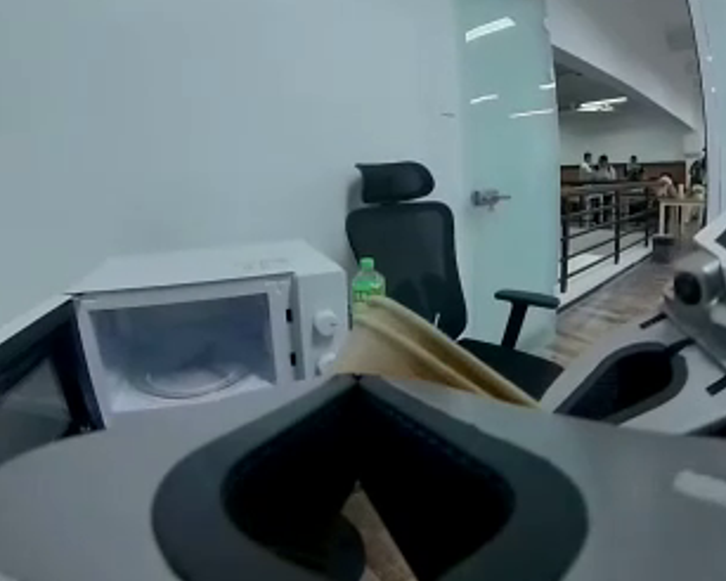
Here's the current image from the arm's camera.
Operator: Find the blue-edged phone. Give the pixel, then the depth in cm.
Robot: blue-edged phone not found
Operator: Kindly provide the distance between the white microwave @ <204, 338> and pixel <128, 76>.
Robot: around 82.5 centimetres
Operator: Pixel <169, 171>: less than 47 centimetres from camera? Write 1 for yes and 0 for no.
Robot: 0
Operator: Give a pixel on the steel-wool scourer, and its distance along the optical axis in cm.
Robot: not in this picture
